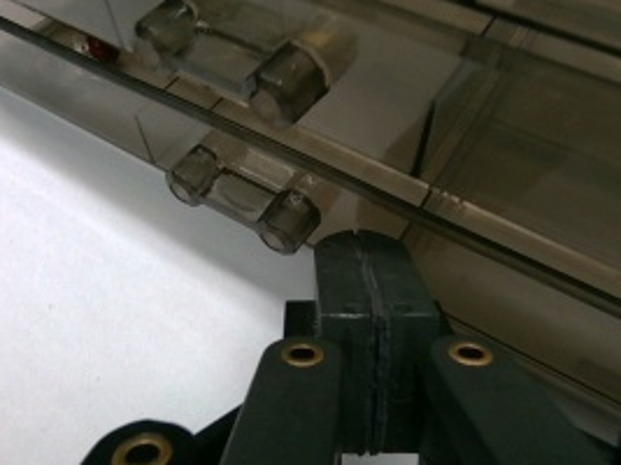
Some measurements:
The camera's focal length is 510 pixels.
Operator: what depth is point (405, 419) at
Give it in cm.
Robot: 7.2 centimetres
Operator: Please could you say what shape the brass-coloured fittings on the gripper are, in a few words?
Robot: Round rings
Operator: I need to know which is nearer the camera, point (457, 129) or point (129, 238).
Robot: point (457, 129)
Operator: Can you estimate how far the spot at (575, 136) is from point (173, 315)? Give it in cm.
Robot: 8.9 centimetres
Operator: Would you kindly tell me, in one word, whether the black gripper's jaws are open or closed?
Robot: Closed
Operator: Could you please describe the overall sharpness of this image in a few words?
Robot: Slightly soft and grainy
Operator: Give the depth of point (359, 229) relative to the camera. Give it in cm.
Robot: 9.5 centimetres
